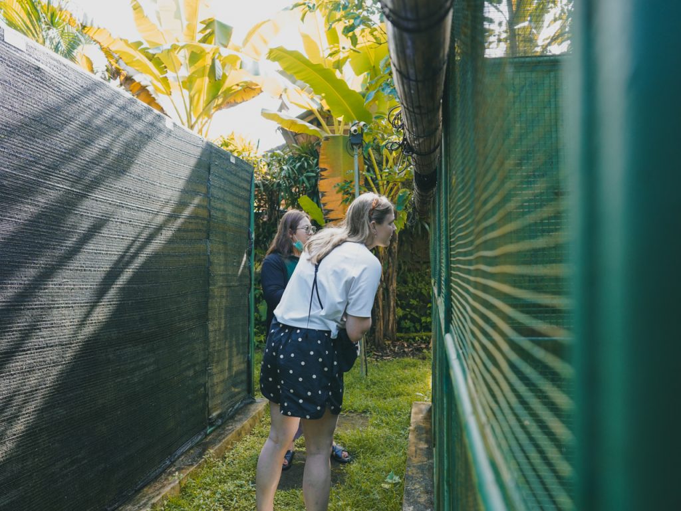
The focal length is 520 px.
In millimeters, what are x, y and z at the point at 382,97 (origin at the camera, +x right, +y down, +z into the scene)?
(553, -2074, 6836)

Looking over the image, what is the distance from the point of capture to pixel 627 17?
0.21 metres

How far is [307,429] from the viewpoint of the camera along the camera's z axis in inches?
101

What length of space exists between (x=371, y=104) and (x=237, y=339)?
174 inches

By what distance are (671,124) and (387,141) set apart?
5356mm

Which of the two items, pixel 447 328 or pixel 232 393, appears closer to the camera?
pixel 447 328

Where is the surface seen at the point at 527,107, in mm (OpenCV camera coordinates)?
(192, -153, 537)

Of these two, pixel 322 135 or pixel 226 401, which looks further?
pixel 322 135

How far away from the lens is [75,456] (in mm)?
2510

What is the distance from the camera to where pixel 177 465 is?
3.53 meters

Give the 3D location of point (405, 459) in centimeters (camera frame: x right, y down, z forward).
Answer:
(51, 160, 409)

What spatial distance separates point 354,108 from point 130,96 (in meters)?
3.76

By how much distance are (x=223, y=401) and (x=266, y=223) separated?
497 centimetres

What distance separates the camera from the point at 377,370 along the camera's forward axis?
6.87 metres

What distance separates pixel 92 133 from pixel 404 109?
6.08 feet

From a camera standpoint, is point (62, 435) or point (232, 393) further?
point (232, 393)

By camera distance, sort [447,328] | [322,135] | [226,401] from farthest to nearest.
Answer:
[322,135], [226,401], [447,328]

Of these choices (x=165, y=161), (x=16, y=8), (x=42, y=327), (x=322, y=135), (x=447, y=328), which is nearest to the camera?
(x=447, y=328)

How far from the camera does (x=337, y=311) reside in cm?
252

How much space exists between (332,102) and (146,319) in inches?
163

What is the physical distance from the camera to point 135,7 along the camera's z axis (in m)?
9.32

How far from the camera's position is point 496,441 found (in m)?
0.65

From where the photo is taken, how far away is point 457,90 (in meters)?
1.32
